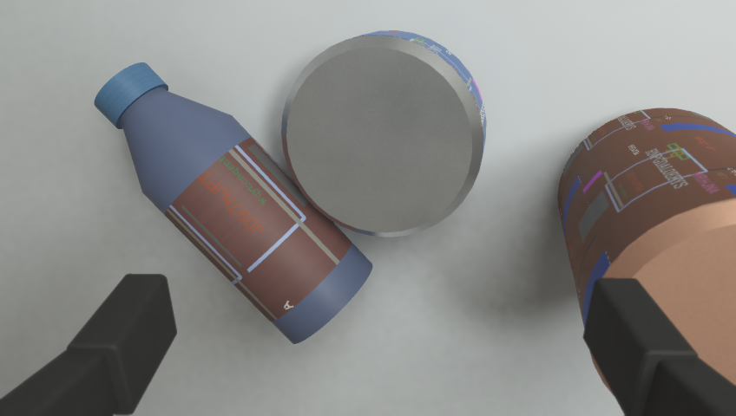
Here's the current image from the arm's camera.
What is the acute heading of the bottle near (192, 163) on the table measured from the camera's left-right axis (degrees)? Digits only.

46

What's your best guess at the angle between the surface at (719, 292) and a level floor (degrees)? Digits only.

0

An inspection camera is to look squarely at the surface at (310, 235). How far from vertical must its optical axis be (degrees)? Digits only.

65

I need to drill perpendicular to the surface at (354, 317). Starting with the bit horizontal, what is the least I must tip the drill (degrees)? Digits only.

90

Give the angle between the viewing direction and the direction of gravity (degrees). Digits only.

26

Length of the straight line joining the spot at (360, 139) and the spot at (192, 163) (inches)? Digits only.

3

